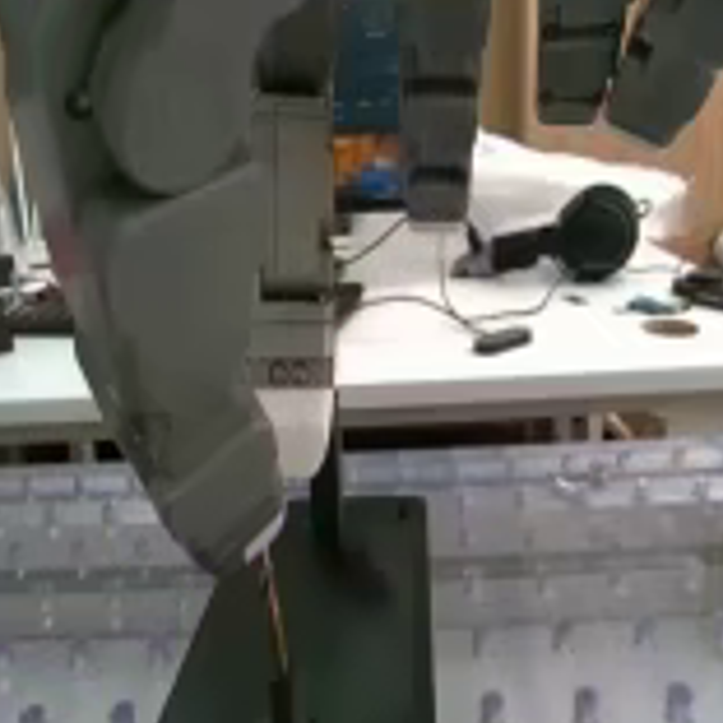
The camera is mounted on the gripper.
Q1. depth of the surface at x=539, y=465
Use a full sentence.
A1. The camera is separated from the surface at x=539, y=465 by 10.9 in.

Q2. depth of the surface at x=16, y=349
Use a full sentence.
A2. The camera is separated from the surface at x=16, y=349 by 29.5 in.

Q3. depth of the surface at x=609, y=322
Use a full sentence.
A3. The camera is separated from the surface at x=609, y=322 by 27.0 in.

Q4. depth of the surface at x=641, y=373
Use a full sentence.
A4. The camera is separated from the surface at x=641, y=373 by 22.1 in.

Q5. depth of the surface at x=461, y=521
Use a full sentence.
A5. The camera is separated from the surface at x=461, y=521 by 9.7 in.

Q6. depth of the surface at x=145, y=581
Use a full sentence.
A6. The camera is separated from the surface at x=145, y=581 by 9.0 in.

